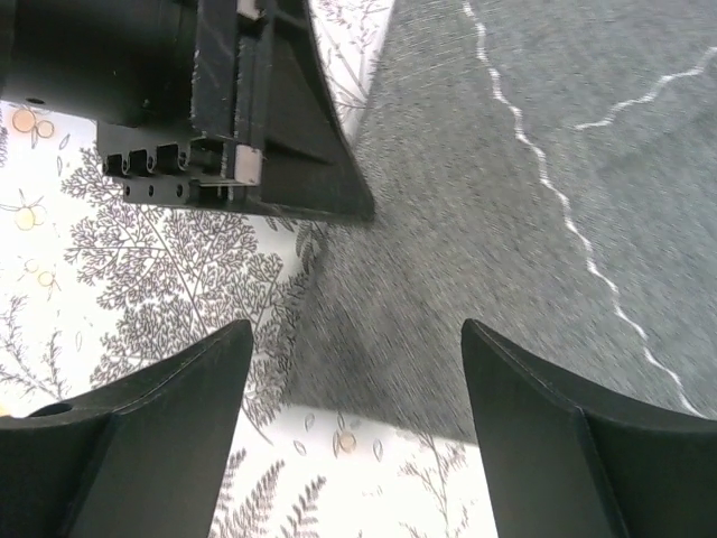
Give me the depth of the point at (608, 232). -> 204mm
how far away is the point at (86, 433) from the point at (661, 381) -> 226mm
How far away from the viewer does the point at (454, 499) sit? -> 196mm
